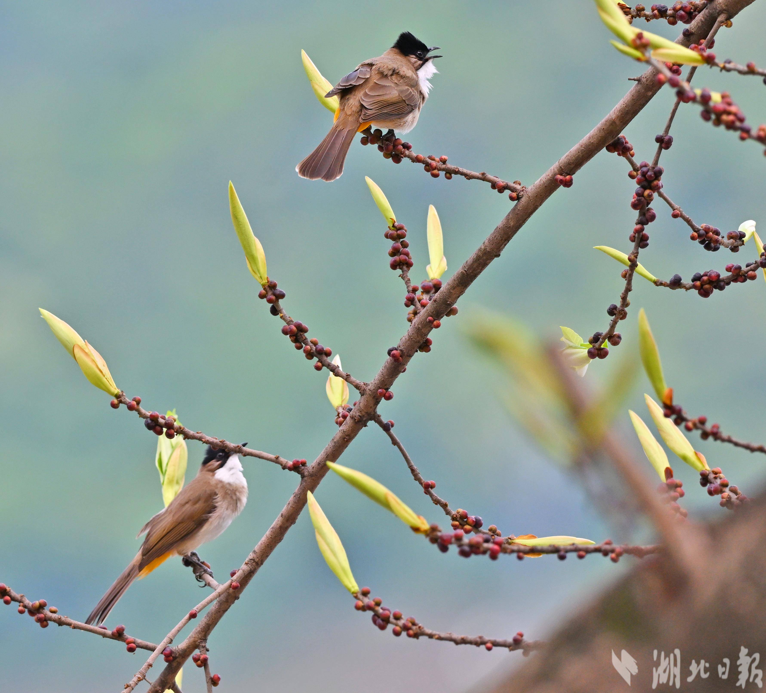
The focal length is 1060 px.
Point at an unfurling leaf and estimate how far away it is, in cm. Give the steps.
Position in the image: (381, 496)
Endpoints: (328, 462), (427, 528)
Size in the image = sqrt((427 - 328)^2 + (528 - 462)^2) = 119 px
Real size: about 8.4 cm
Depth = focal length * real size / size in the image = 1060 * 8.4 / 119 = 74.8 cm
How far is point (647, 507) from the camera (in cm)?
62.2
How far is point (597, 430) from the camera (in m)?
0.63
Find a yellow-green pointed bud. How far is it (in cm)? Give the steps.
Position in the image: (247, 239)
Endpoints: (229, 181), (264, 286)
Size in the image = sqrt((264 - 229)^2 + (286 - 181)^2) = 111 px
Real size: about 10.3 cm
Depth = focal length * real size / size in the image = 1060 * 10.3 / 111 = 98.4 cm
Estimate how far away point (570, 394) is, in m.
0.63
